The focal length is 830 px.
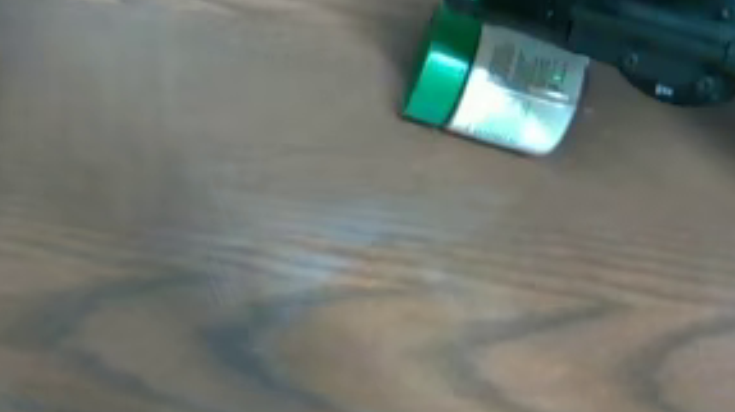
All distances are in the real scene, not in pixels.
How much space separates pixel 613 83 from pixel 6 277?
1.260ft

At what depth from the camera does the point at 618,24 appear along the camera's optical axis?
0.327m

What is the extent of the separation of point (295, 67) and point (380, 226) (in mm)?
114

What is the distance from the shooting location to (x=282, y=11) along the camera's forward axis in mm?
520

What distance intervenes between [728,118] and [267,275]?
31.4cm

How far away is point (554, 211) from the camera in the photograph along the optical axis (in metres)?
0.491

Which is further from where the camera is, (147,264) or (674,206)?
(674,206)

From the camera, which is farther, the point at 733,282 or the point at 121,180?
the point at 733,282

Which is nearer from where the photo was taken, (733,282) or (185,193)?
(185,193)

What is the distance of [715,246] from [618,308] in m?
0.078

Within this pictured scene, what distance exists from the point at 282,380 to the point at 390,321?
65 mm

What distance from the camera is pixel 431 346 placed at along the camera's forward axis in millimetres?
431

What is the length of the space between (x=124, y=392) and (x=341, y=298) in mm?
120

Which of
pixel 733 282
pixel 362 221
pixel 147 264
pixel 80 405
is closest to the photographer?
pixel 80 405

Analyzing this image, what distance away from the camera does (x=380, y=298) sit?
43.8 cm

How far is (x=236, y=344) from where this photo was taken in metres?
0.405

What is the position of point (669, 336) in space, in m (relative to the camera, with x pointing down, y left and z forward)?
(0.068, -0.154, 0.468)

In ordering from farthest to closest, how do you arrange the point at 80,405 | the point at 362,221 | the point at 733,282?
the point at 733,282 → the point at 362,221 → the point at 80,405

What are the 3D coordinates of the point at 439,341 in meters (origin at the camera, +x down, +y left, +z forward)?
(0.068, -0.034, 0.434)

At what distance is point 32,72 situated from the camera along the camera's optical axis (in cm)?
45.3

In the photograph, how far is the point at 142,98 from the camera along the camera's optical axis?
46.2cm

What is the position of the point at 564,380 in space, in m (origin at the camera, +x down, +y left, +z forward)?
(0.087, -0.096, 0.441)

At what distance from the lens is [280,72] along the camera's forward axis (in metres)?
0.495
